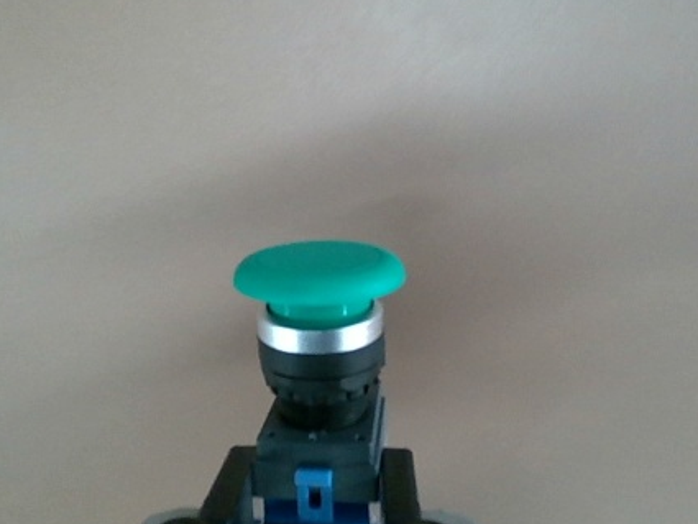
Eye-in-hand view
Where along the depth axis is the green cap at column 322, row 271, counting from the camera? Use centimeters. Format: JSON
Answer: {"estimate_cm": 13.9}
Distance of the spot at pixel column 572, row 403 from the lens? Use centimeters. Format: JSON
Answer: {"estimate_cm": 34.0}
Tell me how far into the scene the spot at pixel column 398, row 518 sits, measured from the camera. Use centimeters. Format: JSON
Answer: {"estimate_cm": 12.5}
how far away is the spot at pixel column 592, row 353 from the green cap at column 322, row 271
Use centimeters. Format: JSON
Answer: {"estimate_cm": 24.0}
Estimate how far from the lens the spot at pixel column 439, row 87 is. Use centimeters. Format: JSON
Answer: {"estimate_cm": 30.5}
Please determine how far apart the spot at pixel column 572, row 403 and the spot at pixel column 217, row 483 are. Use centimeters. Format: JSON
Answer: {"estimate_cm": 25.1}
